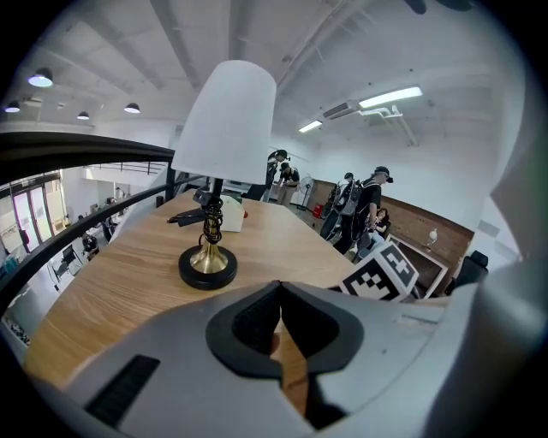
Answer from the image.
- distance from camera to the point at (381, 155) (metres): 2.703
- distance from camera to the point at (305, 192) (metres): 5.180
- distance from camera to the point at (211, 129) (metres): 0.137
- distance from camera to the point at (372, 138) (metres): 2.927
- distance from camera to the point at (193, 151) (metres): 0.138
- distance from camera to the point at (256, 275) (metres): 0.298
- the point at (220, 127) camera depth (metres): 0.140
